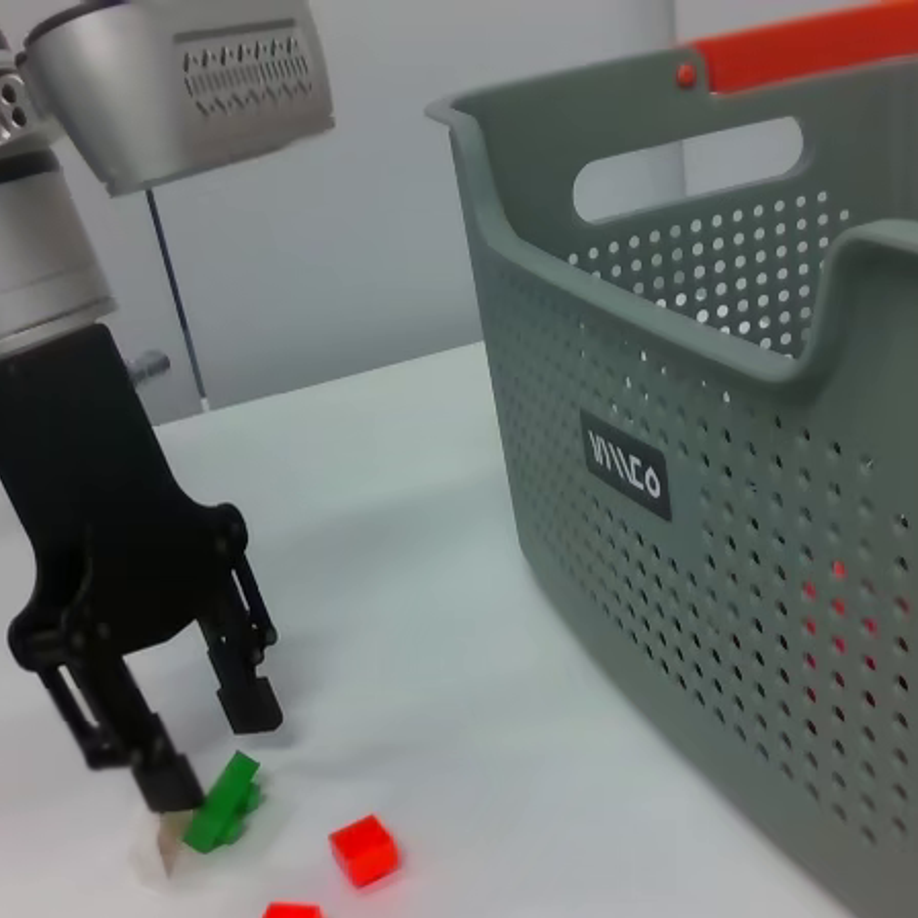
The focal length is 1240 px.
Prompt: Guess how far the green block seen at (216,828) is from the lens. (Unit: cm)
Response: Roughly 40.6 centimetres.

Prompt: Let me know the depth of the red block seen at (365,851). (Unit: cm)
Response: Its depth is about 37.9 centimetres.

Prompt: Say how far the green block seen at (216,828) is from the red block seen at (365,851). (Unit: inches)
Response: It comes to 2.3 inches.

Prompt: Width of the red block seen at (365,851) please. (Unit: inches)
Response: 0.7 inches or so.

